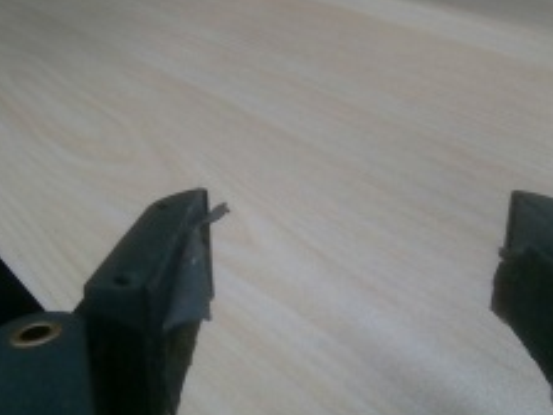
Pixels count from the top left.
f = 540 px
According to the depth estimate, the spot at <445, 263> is 16.8 cm from the camera.
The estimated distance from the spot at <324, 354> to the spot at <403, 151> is 8.3 cm.
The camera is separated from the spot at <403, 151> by 20.0 cm.
